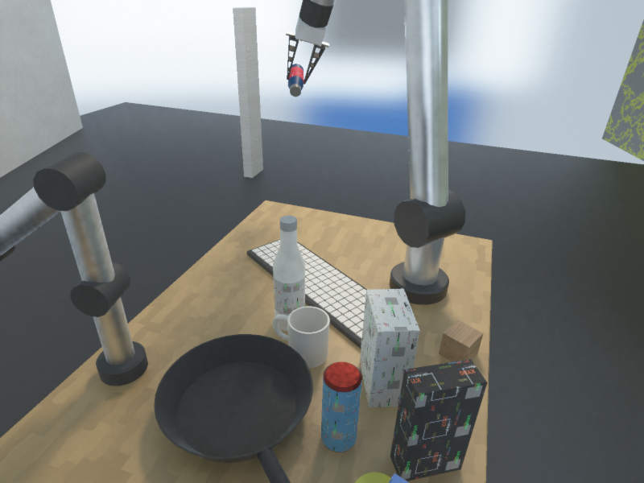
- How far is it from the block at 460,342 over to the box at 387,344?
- Straight line: 19.7 centimeters.
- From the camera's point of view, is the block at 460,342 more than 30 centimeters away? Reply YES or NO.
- YES
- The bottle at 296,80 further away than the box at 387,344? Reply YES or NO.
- YES
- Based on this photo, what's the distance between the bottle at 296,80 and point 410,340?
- Around 78.7 centimeters, point to point.
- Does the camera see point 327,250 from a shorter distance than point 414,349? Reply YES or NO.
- NO
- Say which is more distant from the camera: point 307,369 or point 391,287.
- Point 391,287, I'd say.
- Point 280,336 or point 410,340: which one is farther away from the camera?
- My answer is point 280,336.
